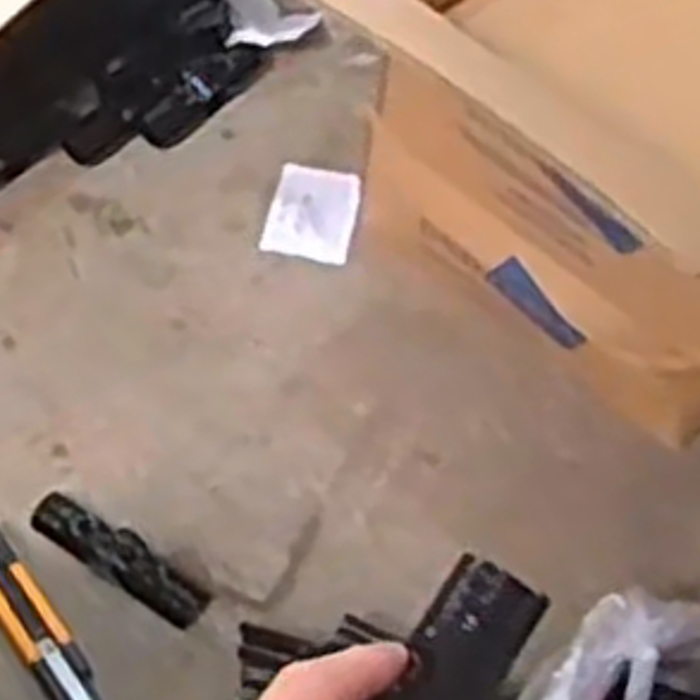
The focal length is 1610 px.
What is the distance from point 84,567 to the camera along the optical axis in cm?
103.7

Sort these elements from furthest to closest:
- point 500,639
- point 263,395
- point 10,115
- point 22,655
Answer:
1. point 10,115
2. point 263,395
3. point 22,655
4. point 500,639

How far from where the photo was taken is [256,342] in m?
1.17

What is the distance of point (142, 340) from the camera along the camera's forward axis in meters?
1.17

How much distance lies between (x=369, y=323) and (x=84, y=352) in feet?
0.69

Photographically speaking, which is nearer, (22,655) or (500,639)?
(500,639)

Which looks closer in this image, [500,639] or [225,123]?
[500,639]

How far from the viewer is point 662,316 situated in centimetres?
102.2

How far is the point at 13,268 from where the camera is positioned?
1.20m

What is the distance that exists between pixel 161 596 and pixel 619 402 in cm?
35.0

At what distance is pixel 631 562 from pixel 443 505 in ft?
0.42

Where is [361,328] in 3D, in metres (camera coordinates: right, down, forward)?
(0.008, -0.016, 1.185)

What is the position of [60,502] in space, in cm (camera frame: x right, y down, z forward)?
(-19.3, 10.2, 107.0)

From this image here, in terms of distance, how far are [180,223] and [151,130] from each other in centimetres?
9.3

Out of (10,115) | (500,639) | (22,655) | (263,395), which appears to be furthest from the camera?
(10,115)

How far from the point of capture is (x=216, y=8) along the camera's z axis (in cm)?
133.3

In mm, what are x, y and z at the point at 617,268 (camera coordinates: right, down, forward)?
(168, -52, 1023)

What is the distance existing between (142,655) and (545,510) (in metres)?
0.29

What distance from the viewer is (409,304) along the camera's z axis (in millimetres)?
1200

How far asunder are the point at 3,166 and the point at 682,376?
1.806ft

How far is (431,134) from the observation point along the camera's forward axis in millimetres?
1084

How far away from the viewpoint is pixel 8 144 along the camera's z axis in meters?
1.27

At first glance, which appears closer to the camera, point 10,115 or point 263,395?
point 263,395
